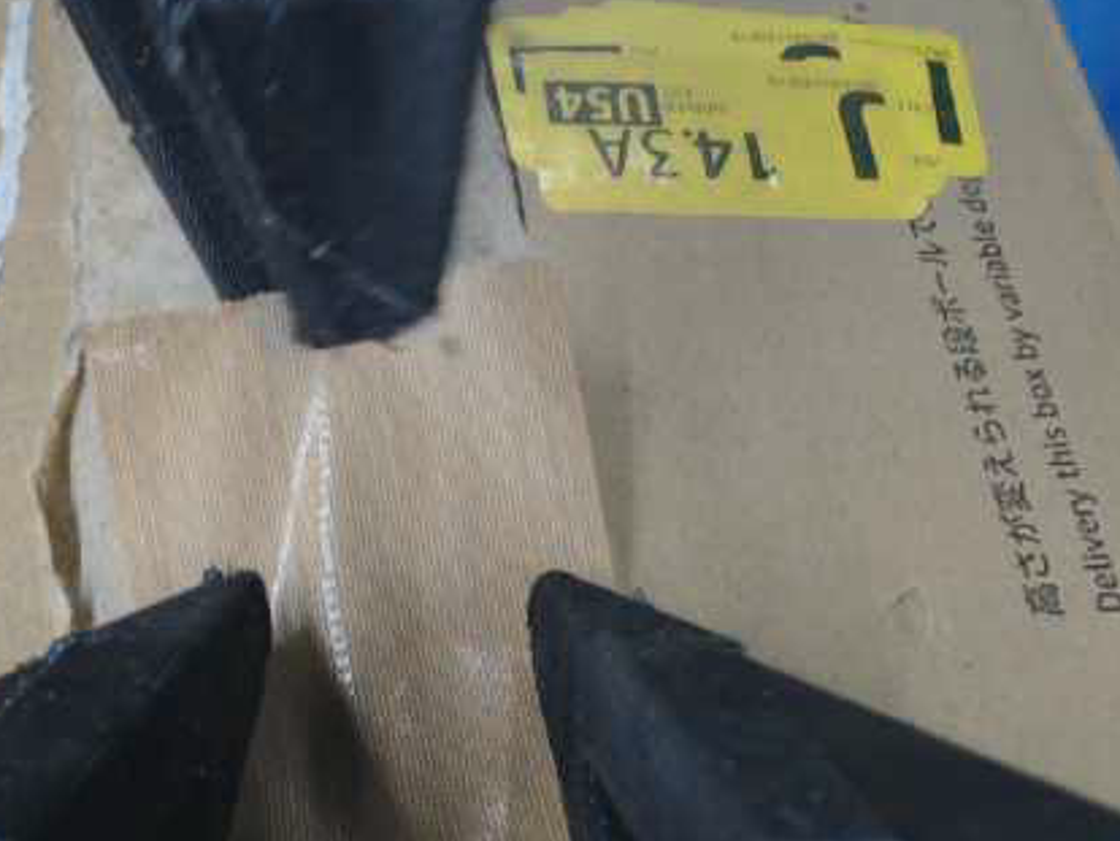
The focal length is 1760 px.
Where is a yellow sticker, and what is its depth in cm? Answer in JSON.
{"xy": [734, 114], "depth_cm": 20.8}
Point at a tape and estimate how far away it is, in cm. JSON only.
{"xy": [385, 520], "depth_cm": 16.1}
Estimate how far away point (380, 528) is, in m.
0.161
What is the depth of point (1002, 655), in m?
0.171
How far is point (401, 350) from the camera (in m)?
0.165
